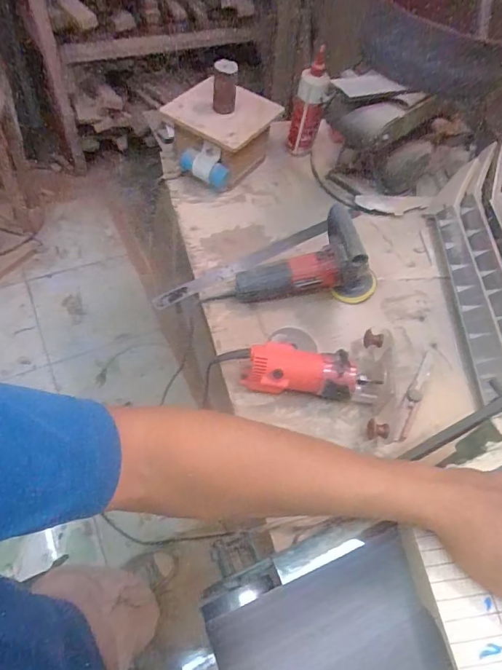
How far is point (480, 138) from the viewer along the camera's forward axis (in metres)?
1.116

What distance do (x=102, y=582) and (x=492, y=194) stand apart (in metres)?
1.046

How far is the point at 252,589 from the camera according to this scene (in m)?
0.353

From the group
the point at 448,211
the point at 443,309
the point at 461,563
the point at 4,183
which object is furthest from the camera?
the point at 4,183

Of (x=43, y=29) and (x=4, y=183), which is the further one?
(x=4, y=183)

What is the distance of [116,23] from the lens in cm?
161.4

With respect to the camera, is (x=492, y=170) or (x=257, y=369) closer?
(x=257, y=369)

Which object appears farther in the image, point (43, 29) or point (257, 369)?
point (43, 29)

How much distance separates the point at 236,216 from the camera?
95.4 centimetres

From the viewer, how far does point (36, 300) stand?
5.329 feet

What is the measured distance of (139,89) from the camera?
1966 mm

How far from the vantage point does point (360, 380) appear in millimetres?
718

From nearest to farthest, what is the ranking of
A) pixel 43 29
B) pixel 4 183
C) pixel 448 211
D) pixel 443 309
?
pixel 443 309, pixel 448 211, pixel 43 29, pixel 4 183

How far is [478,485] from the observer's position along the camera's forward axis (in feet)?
1.148

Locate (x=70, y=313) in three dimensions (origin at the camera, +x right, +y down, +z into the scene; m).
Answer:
(-0.657, -0.078, 1.621)

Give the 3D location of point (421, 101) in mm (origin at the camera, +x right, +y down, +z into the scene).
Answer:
(304, -415, 790)

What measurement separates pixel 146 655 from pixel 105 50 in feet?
6.565

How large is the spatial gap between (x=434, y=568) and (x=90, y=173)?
209.2 cm

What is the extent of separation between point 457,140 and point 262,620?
3.752 feet

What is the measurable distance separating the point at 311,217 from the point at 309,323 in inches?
11.09

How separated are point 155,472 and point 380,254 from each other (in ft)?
2.616

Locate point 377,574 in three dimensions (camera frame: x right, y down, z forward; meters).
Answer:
(0.104, 0.196, 0.363)

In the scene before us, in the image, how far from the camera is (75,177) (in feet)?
6.644
